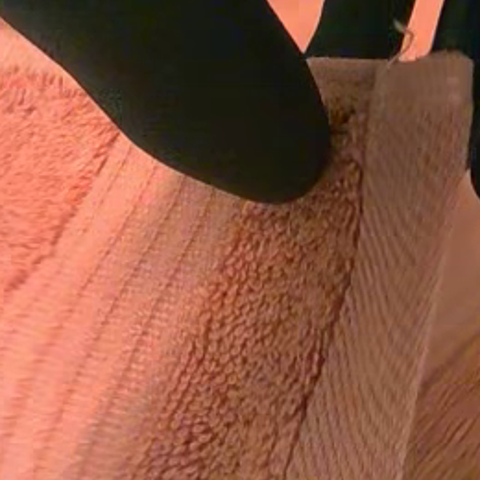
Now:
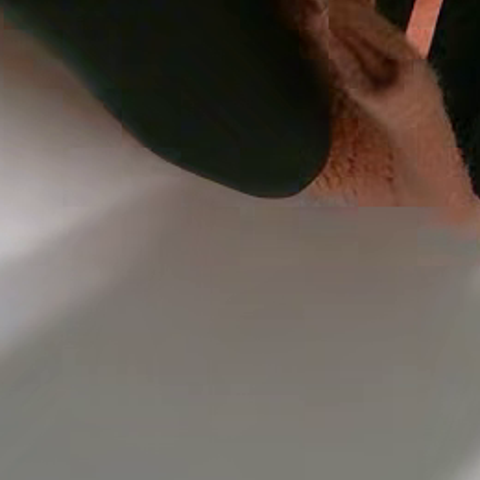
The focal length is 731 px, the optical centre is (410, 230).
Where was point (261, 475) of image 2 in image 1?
out of view
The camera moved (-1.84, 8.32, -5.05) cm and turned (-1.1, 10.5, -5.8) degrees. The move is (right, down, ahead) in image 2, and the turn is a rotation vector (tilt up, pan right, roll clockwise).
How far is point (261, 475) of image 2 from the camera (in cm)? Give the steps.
In image 1: out of view, so can't triangulate
Estimated depth ≈ 13.3 cm
